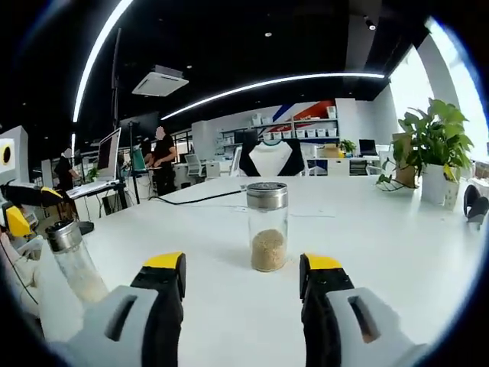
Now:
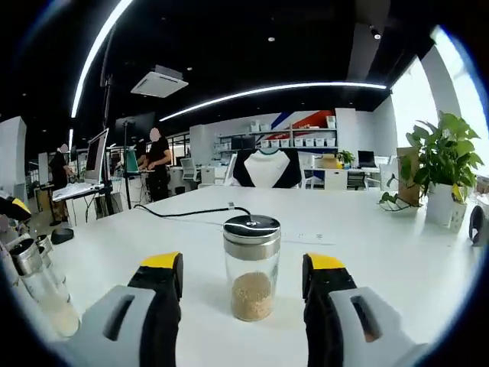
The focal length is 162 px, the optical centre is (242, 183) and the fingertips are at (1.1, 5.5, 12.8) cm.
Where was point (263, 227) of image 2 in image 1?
[275, 186]
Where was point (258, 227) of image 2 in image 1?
[271, 187]
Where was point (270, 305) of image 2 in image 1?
[284, 256]
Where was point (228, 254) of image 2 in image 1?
[249, 208]
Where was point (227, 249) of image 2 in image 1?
[249, 203]
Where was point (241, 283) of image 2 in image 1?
[260, 238]
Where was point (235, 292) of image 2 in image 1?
[255, 244]
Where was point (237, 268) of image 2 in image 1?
[257, 219]
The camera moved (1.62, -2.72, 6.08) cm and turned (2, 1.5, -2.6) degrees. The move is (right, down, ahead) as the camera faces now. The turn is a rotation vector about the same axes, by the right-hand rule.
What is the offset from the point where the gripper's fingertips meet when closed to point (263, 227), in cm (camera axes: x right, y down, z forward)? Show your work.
Match in image 1: (275, 186)
Lens distortion: small
With the camera's turn undone = (275, 186) rotated by (-2, -1.5, 2.6) degrees = (270, 193)
Shift in y = 193 - 227 = -34 px
Pixels from centre = 193 - 183 = 10 px
Depth = (focal length * move down - pixels from centre * move ahead) / shift = (162 * (-2.72) - 10 * 6.08) / (-34) = (-440.64 - 60.8) / (-34) = -501.44 / (-34) = 14.7 cm
Right of the camera ≈ 2.0 cm
Down from the camera ≈ 4.2 cm
Offset = (right, down, depth) - fingertips = (2.0, 4.2, 14.7) - (1.1, 5.5, 12.8) = (0.9, -1.3, 1.9) cm
If I closed now, would that point be between the fingertips? no
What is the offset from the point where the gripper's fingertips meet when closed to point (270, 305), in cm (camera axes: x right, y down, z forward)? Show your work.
Match in image 1: (284, 256)
Lens distortion: too large to triangulate
Depth ≈ 14.5 cm
Right of the camera ≈ 3.3 cm
Down from the camera ≈ 14.2 cm
Offset = (right, down, depth) - fingertips = (3.3, 14.2, 14.5) - (1.1, 5.5, 12.8) = (2.2, 8.7, 1.7) cm
If I closed now, would that point be between the fingertips? no
